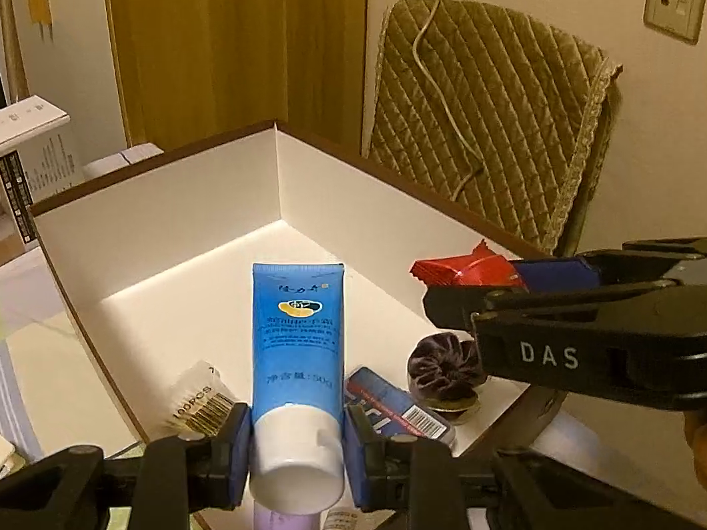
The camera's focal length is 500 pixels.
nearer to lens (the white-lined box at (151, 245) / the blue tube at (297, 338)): blue tube
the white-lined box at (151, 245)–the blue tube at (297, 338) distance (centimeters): 30.0
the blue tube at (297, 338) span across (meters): 0.028
